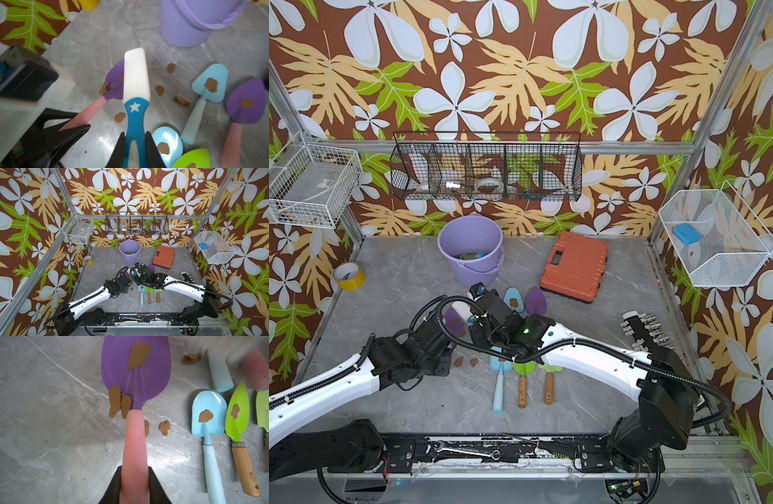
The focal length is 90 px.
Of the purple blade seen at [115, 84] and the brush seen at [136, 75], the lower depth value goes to the brush.
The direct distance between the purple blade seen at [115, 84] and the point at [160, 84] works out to 13.9 centimetres.
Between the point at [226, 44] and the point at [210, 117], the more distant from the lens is the point at [226, 44].
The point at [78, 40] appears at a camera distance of 39.6 centimetres.
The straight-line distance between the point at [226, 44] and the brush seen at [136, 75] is 32.5 centimetres.
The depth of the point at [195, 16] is 18.1 centimetres.
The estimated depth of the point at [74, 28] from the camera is 42.4 centimetres.
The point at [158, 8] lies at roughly 36.7 centimetres from the camera.
